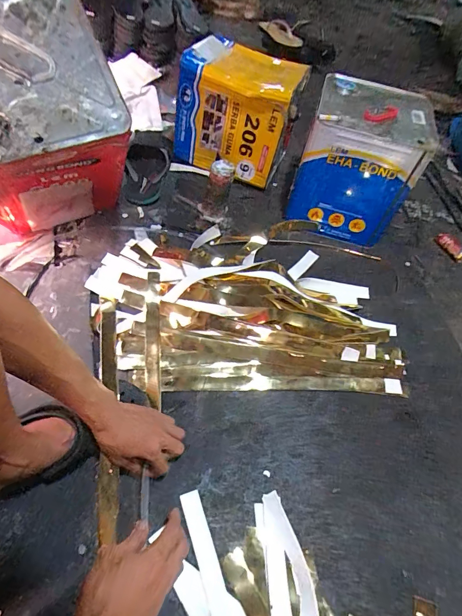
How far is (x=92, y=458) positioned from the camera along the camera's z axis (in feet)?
1.69

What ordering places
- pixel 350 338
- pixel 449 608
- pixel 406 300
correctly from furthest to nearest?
pixel 406 300 → pixel 350 338 → pixel 449 608

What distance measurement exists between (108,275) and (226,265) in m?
0.23

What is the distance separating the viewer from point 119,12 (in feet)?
3.68

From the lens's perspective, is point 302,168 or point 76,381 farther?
point 302,168

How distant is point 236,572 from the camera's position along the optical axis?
0.47 meters

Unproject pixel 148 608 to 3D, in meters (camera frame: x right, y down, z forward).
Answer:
(-0.086, 0.313, 0.361)

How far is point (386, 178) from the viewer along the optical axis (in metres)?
0.70

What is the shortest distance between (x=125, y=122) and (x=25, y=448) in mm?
442

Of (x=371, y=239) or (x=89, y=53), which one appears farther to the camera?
(x=371, y=239)

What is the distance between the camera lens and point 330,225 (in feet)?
2.71

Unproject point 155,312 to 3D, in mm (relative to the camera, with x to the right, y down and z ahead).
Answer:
(-143, 8, 659)

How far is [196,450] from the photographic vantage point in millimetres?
560

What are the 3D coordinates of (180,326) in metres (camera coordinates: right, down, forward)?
(-0.094, 0.033, 0.648)

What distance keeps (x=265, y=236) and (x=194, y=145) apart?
28.0cm

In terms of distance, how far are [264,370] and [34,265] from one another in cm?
48.4

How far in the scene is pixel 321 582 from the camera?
0.48 meters

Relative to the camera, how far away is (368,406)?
62.8 centimetres

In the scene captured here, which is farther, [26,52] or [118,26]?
[118,26]

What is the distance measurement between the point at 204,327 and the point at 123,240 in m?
0.27

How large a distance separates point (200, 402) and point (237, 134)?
60.3cm

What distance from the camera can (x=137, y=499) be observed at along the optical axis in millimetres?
518

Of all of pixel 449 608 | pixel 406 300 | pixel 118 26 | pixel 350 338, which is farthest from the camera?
pixel 118 26
